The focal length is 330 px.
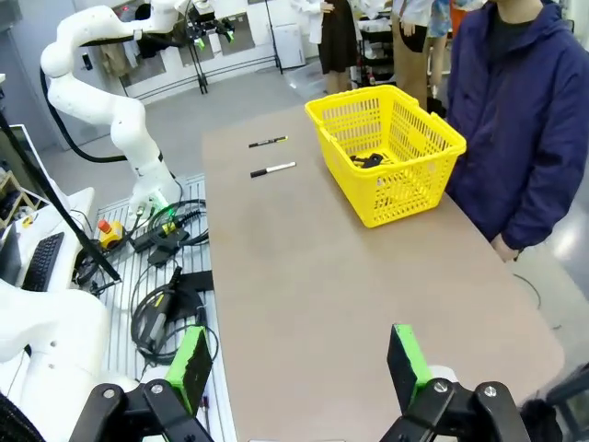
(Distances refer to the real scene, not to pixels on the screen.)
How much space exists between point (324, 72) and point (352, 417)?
2.419 meters

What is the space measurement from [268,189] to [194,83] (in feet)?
12.670

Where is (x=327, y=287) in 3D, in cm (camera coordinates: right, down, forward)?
(6.4, 11.5, 65.1)

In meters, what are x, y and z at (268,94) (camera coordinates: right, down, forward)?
(-0.291, -1.495, 3.504)

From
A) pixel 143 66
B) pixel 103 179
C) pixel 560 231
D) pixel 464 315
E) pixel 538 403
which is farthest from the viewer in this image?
pixel 143 66

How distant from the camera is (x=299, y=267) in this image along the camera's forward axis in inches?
27.51

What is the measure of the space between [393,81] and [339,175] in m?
2.912

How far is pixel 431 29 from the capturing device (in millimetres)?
2006

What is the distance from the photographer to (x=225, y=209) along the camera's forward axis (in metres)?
0.872

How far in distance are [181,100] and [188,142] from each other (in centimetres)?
124.0

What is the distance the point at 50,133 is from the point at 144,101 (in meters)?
1.451

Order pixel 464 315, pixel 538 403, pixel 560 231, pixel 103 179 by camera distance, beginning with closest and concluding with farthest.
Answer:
pixel 464 315 → pixel 538 403 → pixel 560 231 → pixel 103 179

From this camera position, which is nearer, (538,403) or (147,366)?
(147,366)

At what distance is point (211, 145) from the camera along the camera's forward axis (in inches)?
44.14

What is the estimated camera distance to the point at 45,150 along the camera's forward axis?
12.822ft

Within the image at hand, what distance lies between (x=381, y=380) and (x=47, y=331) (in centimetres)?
52.7

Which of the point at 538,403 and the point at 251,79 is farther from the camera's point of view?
the point at 251,79

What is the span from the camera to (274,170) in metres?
0.954

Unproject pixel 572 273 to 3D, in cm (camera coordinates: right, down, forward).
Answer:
(162.8, 25.6, 145.4)

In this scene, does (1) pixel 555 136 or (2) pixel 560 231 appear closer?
(1) pixel 555 136

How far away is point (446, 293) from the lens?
59.0 cm

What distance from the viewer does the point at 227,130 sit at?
1.188 meters

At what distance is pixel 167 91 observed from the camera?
4.022 meters
